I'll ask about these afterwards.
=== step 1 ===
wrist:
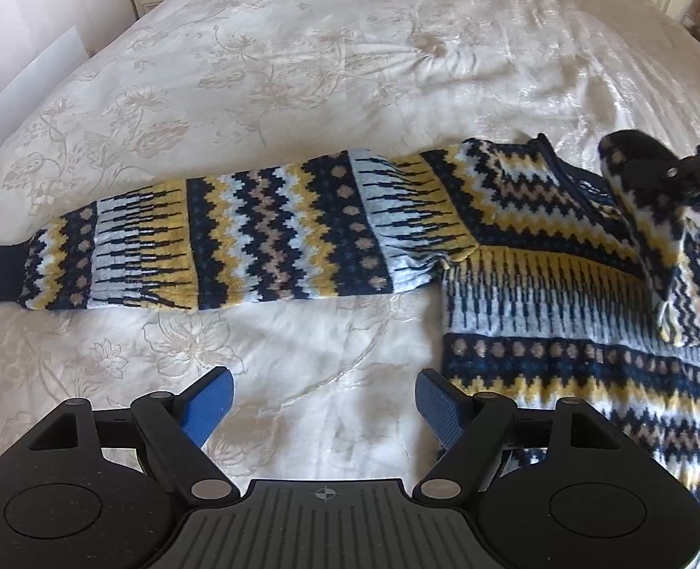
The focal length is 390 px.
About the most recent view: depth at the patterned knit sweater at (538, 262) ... 12.1 inches.
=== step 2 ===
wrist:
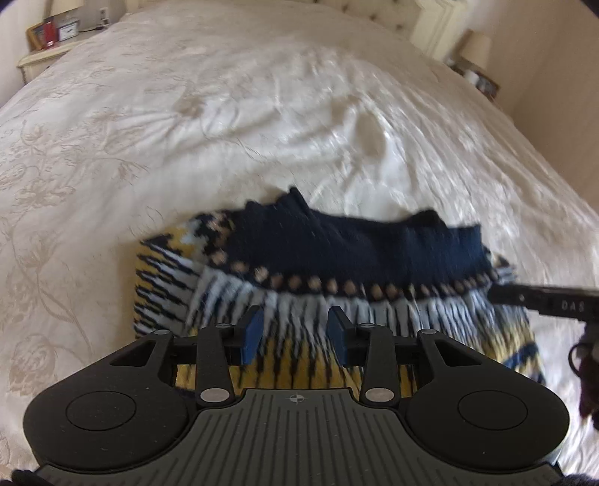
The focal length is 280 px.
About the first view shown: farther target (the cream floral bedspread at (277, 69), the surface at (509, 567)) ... The cream floral bedspread at (277, 69).
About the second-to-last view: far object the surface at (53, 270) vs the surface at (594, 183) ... The surface at (594, 183).
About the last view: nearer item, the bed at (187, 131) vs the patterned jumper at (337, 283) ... The patterned jumper.
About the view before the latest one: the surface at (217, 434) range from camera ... 8.8 inches.
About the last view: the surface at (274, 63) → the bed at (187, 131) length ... 13.9 inches.
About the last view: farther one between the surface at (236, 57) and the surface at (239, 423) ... The surface at (236, 57).
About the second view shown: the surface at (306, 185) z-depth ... 11.7 inches.
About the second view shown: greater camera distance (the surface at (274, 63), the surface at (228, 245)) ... The surface at (274, 63).
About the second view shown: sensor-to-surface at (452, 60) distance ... 49.9 inches.
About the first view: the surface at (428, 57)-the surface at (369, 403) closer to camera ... The surface at (369, 403).
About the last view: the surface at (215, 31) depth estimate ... 24.2 inches.
